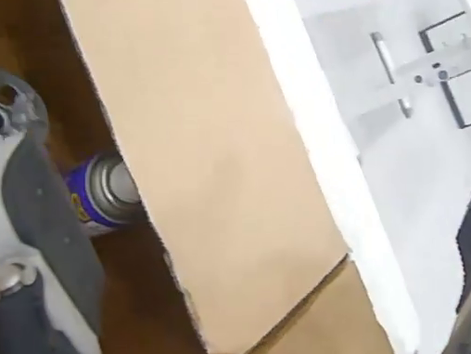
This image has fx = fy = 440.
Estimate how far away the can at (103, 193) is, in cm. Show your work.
Actual size: about 4.1 cm
Opposite edges: (87, 158), (119, 227)
Size in pixels = sqrt((119 - 87)^2 + (227 - 158)^2) = 76 px
Distance from the camera = focal length * actual size / size in pixels = 440 * 4.1 / 76 = 23.7 cm
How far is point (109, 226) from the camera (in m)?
0.240
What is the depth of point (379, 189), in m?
1.933
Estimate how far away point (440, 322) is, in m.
1.999
